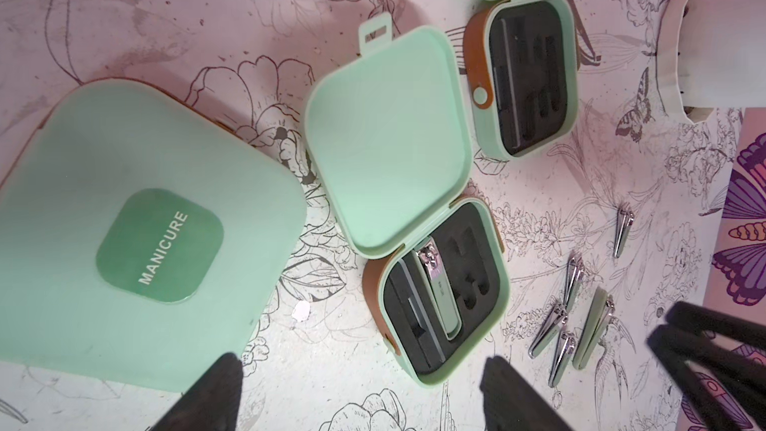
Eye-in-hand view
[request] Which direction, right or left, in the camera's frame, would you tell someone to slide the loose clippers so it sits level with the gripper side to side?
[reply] left
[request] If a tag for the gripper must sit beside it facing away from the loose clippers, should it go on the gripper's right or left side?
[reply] left
